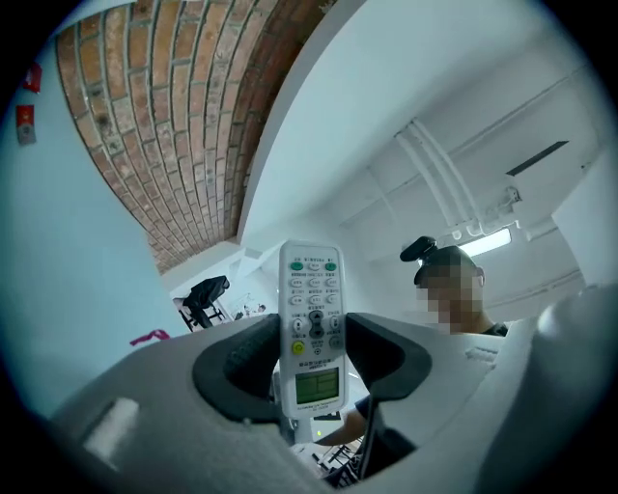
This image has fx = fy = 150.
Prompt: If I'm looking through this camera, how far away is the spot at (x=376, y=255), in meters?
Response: Approximately 2.613 m.

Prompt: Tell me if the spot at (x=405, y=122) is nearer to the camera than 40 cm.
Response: No.

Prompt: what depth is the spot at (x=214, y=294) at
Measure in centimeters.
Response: Approximately 216.6 cm.

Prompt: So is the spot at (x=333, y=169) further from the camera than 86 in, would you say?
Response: No.

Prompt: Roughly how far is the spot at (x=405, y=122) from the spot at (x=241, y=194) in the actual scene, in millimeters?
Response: Approximately 1638 mm.

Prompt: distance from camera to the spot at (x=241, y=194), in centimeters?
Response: Approximately 98.1 cm.

